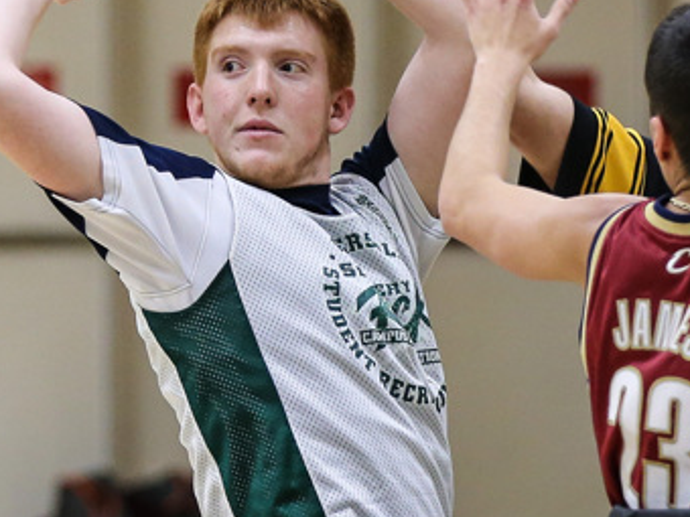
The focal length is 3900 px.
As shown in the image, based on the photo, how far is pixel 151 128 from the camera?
1986cm

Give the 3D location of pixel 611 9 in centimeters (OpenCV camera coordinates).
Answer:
(138, -129, 2019)

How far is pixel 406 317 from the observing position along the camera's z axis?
20.7ft

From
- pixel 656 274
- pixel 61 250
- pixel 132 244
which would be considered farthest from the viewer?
pixel 61 250

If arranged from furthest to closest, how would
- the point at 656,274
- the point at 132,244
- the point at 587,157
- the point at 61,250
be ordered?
the point at 61,250 → the point at 587,157 → the point at 132,244 → the point at 656,274

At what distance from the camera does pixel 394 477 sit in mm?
6064

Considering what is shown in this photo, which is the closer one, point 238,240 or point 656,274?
point 656,274

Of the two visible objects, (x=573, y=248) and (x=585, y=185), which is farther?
(x=585, y=185)

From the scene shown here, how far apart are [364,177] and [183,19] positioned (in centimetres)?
1338

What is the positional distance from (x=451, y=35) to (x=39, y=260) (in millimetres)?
13536

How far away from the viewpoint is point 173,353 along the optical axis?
606 centimetres

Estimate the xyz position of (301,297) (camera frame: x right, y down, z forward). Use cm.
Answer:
(-7, 6, 607)

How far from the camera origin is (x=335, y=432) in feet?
19.6

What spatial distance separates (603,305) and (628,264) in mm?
80

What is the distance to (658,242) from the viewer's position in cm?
503

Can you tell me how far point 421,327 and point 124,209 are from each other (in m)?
0.77

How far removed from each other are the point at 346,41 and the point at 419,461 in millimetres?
802

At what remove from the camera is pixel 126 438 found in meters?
20.0

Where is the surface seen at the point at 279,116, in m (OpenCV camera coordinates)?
(-0.11, -0.23, 6.31)

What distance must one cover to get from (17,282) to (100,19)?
4.61 feet

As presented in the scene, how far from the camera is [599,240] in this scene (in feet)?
16.9

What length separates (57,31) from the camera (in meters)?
19.9
